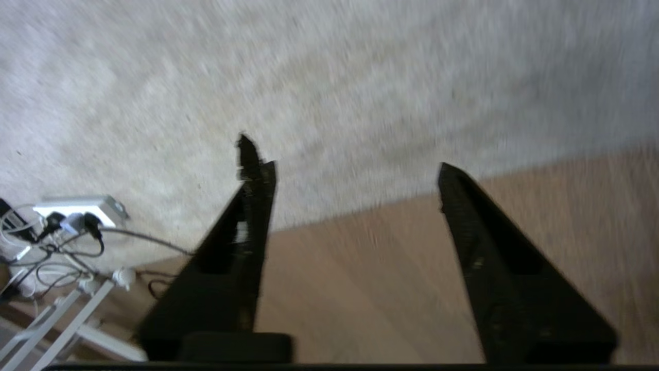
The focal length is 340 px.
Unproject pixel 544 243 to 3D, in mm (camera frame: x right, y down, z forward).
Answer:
(270, 69, 421)

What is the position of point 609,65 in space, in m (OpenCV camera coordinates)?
(0.220, -0.097, 0.263)

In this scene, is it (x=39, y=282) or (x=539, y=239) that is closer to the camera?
(x=539, y=239)

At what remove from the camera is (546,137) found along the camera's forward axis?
0.318 m

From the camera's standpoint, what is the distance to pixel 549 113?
302 mm

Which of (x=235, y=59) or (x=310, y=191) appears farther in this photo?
(x=310, y=191)

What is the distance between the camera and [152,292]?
0.859 metres

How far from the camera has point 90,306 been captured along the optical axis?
30.50 inches

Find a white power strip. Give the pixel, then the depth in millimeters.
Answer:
[77,208], 610 millimeters

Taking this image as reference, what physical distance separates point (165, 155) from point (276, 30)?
10.96 inches

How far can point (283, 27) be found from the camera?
0.318m

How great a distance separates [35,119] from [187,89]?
0.305 m

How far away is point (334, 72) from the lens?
0.335 metres

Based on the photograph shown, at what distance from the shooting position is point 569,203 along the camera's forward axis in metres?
0.372

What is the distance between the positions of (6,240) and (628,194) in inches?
45.75

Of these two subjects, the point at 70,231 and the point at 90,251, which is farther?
the point at 90,251

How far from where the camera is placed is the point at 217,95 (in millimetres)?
395

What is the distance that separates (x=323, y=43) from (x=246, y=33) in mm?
80
